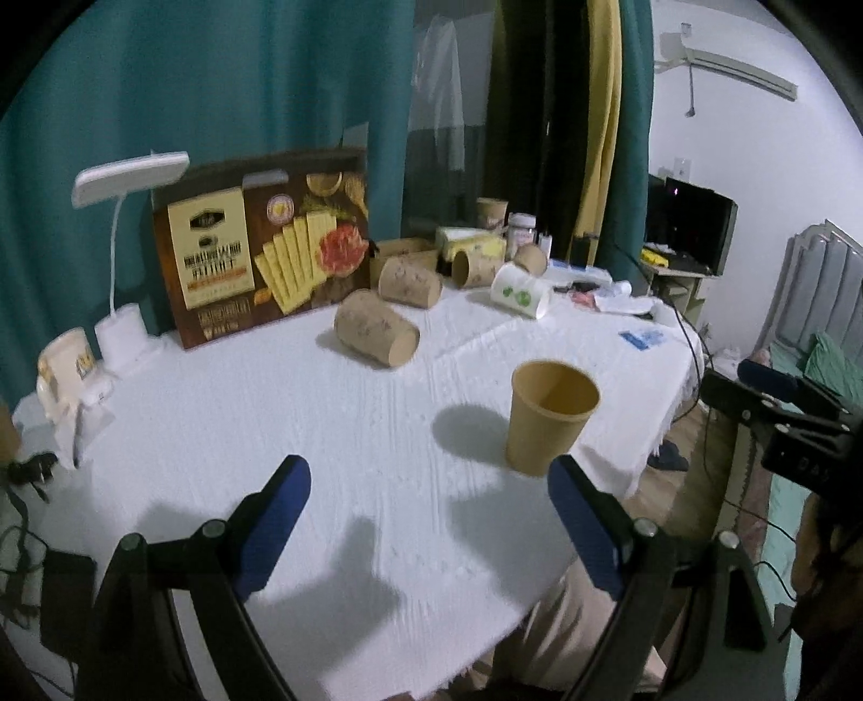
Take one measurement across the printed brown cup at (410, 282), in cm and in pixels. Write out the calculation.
True span ≈ 6.3 cm
Endpoints: (406, 304), (415, 265)
Span in the image = √((415 − 406)² + (304 − 265)²) = 40 px
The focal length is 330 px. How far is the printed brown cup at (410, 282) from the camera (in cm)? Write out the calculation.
Depth = focal length × true span / span in the image = 330 × 6.3 / 40 = 52.0 cm
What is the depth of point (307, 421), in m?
0.307
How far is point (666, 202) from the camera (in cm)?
128.1
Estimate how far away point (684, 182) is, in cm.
120.5
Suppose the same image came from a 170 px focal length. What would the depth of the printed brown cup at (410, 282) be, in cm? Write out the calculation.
Depth = focal length × true span / span in the image = 170 × 6.3 / 40 = 26.8 cm
